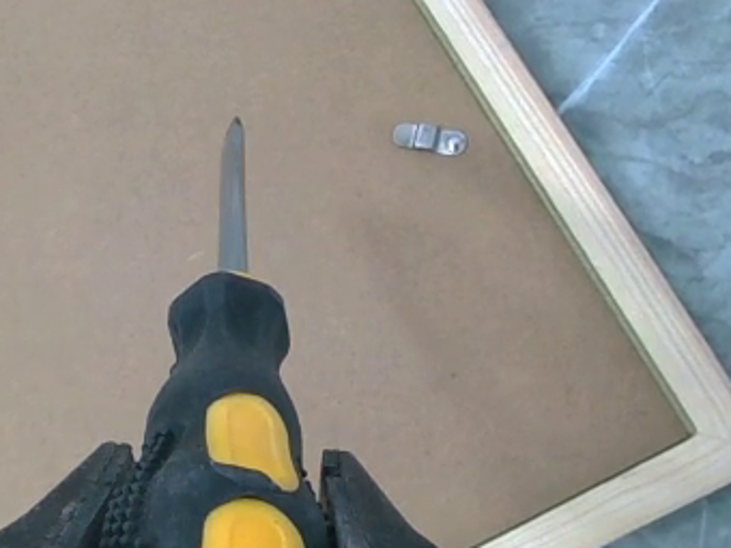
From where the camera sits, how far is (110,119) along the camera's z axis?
0.337m

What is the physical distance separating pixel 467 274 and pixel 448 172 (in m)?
0.033

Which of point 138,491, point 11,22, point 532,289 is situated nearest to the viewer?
point 138,491

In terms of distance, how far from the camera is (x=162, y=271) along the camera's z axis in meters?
0.321

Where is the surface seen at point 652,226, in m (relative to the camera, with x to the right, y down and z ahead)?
(0.086, -0.014, 0.296)

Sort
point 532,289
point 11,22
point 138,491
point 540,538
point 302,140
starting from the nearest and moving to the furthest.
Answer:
point 138,491, point 540,538, point 532,289, point 302,140, point 11,22

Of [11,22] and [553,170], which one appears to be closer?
[553,170]

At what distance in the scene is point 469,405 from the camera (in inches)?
11.35

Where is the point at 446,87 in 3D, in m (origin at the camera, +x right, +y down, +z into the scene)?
(0.025, -0.059, 0.310)

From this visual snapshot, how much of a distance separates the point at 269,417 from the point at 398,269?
184mm

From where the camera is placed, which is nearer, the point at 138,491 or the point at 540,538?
the point at 138,491

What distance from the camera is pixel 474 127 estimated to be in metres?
0.305

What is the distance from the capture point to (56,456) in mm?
317

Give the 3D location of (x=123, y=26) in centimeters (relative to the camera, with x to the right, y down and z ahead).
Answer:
(-9.0, -9.1, 34.4)

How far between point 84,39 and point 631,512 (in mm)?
250

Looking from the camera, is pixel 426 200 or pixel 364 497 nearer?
pixel 364 497

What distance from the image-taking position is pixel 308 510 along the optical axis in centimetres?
10.6

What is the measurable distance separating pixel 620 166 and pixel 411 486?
11.8 cm

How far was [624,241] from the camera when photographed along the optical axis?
286 millimetres

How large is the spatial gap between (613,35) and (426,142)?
0.067 metres

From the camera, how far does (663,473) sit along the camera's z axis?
0.878ft

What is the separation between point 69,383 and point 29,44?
133 millimetres

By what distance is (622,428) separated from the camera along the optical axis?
0.278 metres
